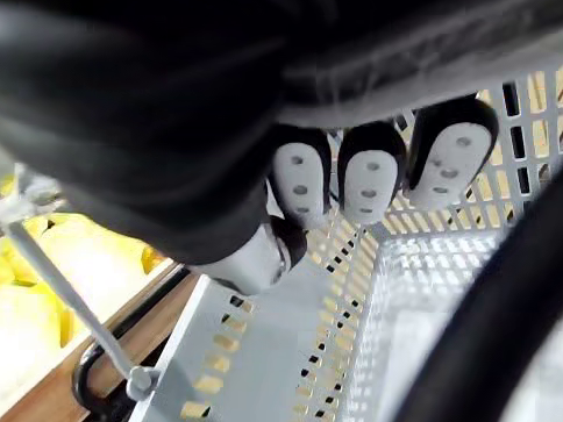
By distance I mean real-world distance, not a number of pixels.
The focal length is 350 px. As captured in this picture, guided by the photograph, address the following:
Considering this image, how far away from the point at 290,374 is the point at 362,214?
17.9cm

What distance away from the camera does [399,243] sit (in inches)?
13.63

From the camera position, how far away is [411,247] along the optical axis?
0.337m

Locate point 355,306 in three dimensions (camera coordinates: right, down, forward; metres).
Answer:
(0.069, 0.089, 0.318)

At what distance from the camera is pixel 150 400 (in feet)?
0.543

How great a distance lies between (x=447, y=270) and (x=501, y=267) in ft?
0.911

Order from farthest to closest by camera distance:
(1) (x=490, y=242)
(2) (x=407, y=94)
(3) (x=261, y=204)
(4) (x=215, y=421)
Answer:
1. (1) (x=490, y=242)
2. (4) (x=215, y=421)
3. (3) (x=261, y=204)
4. (2) (x=407, y=94)

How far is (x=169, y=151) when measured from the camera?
0.058 meters

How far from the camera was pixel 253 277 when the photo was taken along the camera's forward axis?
0.331ft

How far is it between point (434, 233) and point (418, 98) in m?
0.297

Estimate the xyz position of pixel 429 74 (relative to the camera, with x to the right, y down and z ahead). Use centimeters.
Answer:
(2.4, -2.2, 5.7)

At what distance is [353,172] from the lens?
94mm

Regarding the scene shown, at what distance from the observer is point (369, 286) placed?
34.0 centimetres

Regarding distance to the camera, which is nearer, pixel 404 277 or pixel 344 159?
pixel 344 159

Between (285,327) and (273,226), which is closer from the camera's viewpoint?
(273,226)

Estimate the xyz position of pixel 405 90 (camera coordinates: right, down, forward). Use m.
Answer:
(0.021, -0.021, 0.060)

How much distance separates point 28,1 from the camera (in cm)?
4.3

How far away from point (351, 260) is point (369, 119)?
0.893ft

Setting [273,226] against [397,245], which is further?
[397,245]

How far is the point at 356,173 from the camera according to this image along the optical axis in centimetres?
9.4

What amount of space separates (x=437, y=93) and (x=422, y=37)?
0.035 feet

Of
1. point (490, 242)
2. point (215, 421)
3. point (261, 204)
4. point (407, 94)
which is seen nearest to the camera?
point (407, 94)

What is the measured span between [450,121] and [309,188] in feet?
0.125
